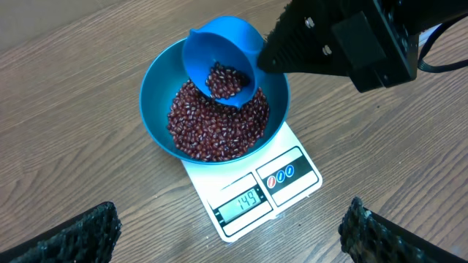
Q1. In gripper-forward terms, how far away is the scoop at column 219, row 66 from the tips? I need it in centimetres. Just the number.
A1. 20.2

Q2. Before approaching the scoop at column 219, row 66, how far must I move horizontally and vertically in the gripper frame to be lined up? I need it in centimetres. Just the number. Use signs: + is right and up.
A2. (-1.8, 2.1)

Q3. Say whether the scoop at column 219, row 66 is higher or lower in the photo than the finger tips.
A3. higher

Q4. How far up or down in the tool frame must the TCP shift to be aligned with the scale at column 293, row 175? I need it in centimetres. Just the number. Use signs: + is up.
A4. -11.8

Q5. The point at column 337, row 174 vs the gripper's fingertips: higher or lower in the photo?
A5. higher

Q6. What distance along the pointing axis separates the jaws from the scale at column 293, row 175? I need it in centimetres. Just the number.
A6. 18.6

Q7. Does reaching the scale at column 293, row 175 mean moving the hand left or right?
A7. right

